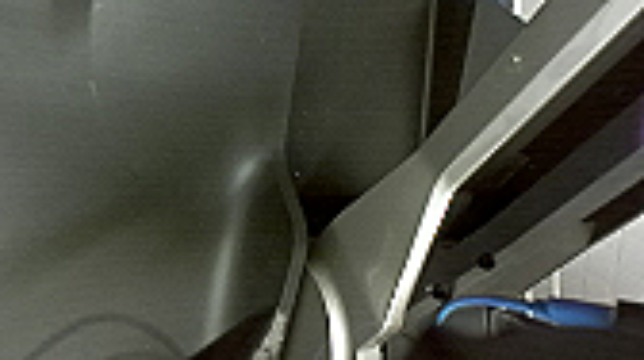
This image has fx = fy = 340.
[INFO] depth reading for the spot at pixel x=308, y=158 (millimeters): 300
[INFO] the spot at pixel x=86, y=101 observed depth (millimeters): 181
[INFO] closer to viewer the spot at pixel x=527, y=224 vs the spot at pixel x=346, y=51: spot at pixel x=527, y=224
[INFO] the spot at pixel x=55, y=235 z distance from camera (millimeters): 184
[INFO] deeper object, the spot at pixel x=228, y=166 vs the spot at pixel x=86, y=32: spot at pixel x=228, y=166
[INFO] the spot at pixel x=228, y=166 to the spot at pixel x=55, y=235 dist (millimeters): 102
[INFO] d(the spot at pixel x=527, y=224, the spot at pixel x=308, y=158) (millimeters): 182
